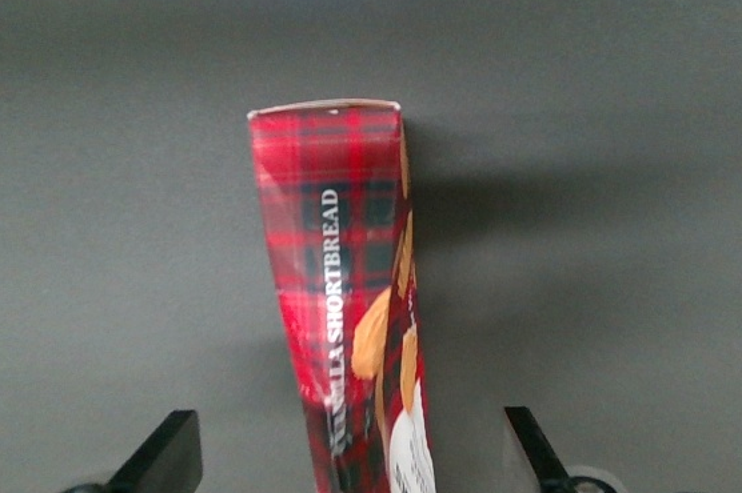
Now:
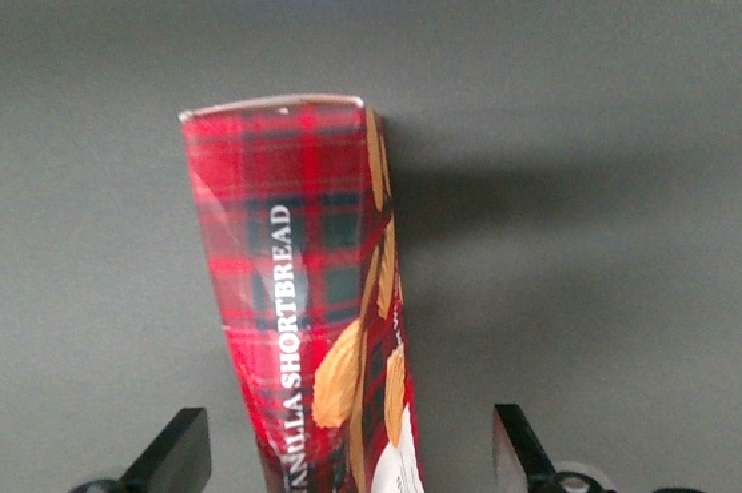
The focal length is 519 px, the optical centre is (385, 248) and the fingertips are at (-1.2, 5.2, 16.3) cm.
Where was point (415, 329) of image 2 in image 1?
[425, 320]
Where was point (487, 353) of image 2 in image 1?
[493, 346]
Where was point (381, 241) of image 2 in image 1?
[404, 227]
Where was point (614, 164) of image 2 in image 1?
[610, 167]
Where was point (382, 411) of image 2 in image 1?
[398, 379]
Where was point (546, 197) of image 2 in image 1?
[549, 198]
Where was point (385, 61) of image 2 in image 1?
[404, 70]
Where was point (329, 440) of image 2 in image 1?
[364, 390]
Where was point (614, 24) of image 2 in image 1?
[611, 41]
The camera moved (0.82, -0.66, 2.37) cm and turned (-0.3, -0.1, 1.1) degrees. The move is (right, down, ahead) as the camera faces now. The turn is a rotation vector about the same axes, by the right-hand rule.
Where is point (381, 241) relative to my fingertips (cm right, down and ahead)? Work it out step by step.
In image 1: (404, 227)
Lens distortion: small
With the camera's turn undone = (404, 227) rotated by (0.3, 0.1, -1.1) degrees = (404, 224)
Disparity in x = 404 - 381 = 23 px
Pixels from centre = 404 - 385 = 19 px
Depth = (focal length * move right - pixels from centre * move ahead) / disparity = (519 * 0.82 - 19 * 2.37) / 23 = (425.58 - 45.03) / 23 = 380.55 / 23 = 16.5 cm
Right of the camera = (x - centre x) * depth / focal length = (381 - 385) * 16.5 / 519 = -0.1 cm
Down from the camera = (y - centre y) * depth / focal length = (241 - 248) * 16.5 / 519 = -0.2 cm
From the fingertips = (right, down, depth) - fingertips = (-0.1, -0.2, 16.5) - (-1.2, 5.2, 16.3) = (1.1, -5.4, 0.2) cm
Between the fingers? no
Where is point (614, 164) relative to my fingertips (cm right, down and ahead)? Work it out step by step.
In image 1: (610, 167)
Lens distortion: small
With the camera's turn undone = (610, 167) rotated by (0.3, 0.1, -1.1) degrees = (610, 160)
Disparity in x = 610 - 614 = -4 px, too small to triangulate
Depth by eye: about 21.3 cm
Right of the camera = (x - centre x) * depth / focal length = (614 - 385) * 21.3 / 519 = 9.4 cm
Down from the camera = (y - centre y) * depth / focal length = (164 - 248) * 21.3 / 519 = -3.4 cm
From the fingertips = (right, down, depth) - fingertips = (9.4, -3.4, 21.3) - (-1.2, 5.2, 16.3) = (10.6, -8.6, 5.0) cm
Between the fingers? no
